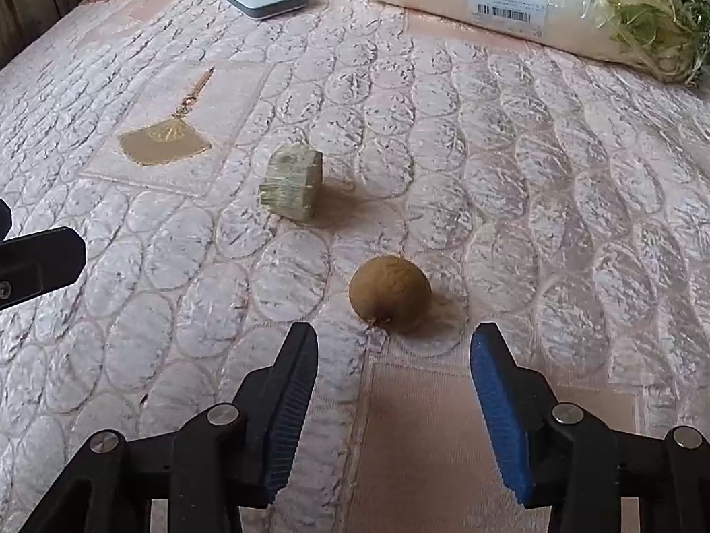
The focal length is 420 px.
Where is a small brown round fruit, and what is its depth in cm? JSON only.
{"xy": [389, 294], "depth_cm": 13.7}
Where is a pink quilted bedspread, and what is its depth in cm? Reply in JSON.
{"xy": [553, 170], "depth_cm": 20.0}
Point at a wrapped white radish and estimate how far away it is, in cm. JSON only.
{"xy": [526, 1], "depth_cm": 25.7}
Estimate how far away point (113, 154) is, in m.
0.216
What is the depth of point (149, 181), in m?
0.200
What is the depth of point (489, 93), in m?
0.245
